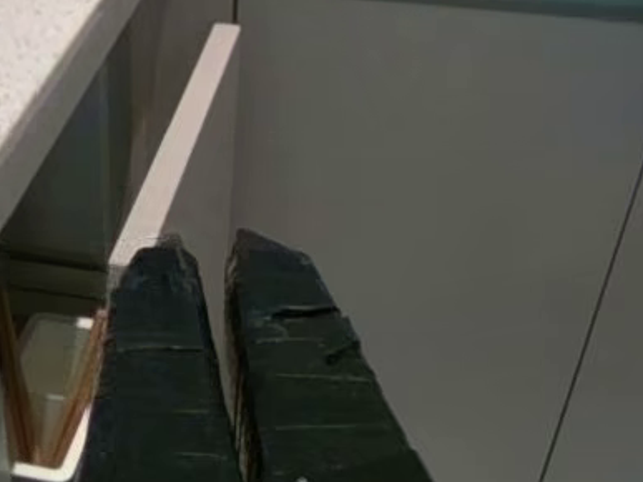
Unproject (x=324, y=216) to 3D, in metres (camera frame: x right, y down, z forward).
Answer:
(-0.002, -0.019, 0.929)

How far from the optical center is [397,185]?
0.91 m

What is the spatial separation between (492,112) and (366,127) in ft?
0.31

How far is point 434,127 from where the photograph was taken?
2.878 feet

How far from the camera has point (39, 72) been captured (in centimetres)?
51.3

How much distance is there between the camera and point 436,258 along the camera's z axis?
943 mm

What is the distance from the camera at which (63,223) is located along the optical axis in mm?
852

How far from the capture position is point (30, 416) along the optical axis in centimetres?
70.5

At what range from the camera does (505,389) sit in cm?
101.5

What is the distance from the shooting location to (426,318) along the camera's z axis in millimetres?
979

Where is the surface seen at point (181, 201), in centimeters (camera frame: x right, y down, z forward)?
(-7.9, -2.1, 59.0)

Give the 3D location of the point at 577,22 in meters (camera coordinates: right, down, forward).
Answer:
(0.175, -0.153, 0.823)

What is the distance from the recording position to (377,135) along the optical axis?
2.902 ft
